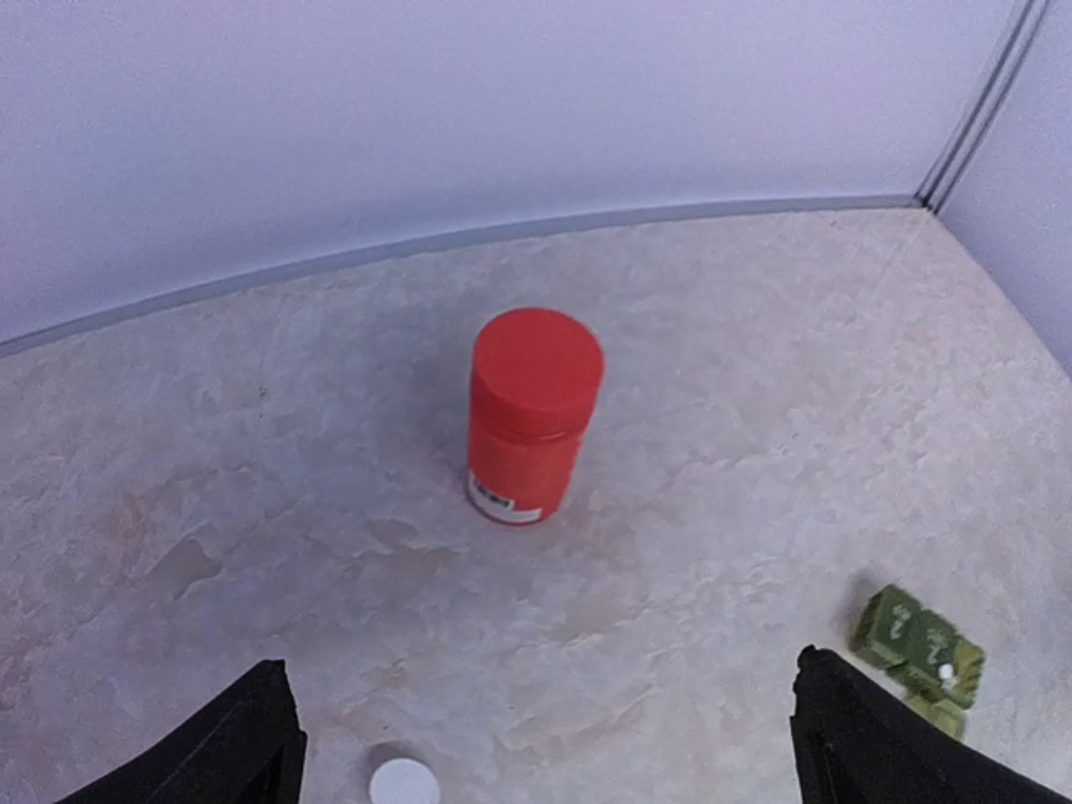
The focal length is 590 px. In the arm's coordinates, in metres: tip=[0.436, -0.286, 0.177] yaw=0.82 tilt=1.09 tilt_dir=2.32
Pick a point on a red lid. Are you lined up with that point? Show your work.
Red lid: pixel (538, 359)
Where the gripper would land if it went straight down: (495, 746)
Offset right in the image ≈ 0.009 m
Offset up in the image ≈ 0.133 m
Image right, in the arm's axes = (cos(yaw), sin(yaw)) = (cos(0.82), sin(0.82)) = (0.682, 0.731)
Image up, in the arm's axes = (-sin(yaw), cos(yaw)) = (-0.731, 0.682)
Move = offset right · image right + offset up · image up = 0.009 · (0.682, 0.731) + 0.133 · (-0.731, 0.682) = (-0.091, 0.097) m
Target = tip + move = (0.436, -0.286) + (-0.091, 0.097) = (0.345, -0.189) m
Distance to move = √((-0.091)² + 0.097²) = 0.133 m
Lined up (within 0.02 m)? 0.133 ≥ 0.02, so no
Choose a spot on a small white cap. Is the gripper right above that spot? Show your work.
Small white cap: pixel (399, 779)
Where the gripper would land if it went straight down: (495, 746)
Offset right in the image ≈ -0.041 m
Offset up in the image ≈ -0.018 m
Image right, in the arm's axes = (cos(yaw), sin(yaw)) = (cos(0.82), sin(0.82)) = (0.682, 0.731)
Image up, in the arm's axes = (-sin(yaw), cos(yaw)) = (-0.731, 0.682)
Move = offset right · image right + offset up · image up = -0.041 · (0.682, 0.731) + (-0.018) · (-0.731, 0.682) = (-0.015, -0.042) m
Target = tip + move = (0.436, -0.286) + (-0.015, -0.042) = (0.421, -0.328) m
Distance to move = √((-0.015)² + (-0.042)²) = 0.045 m
Lined up (within 0.02 m)? 0.045 ≥ 0.02, so no
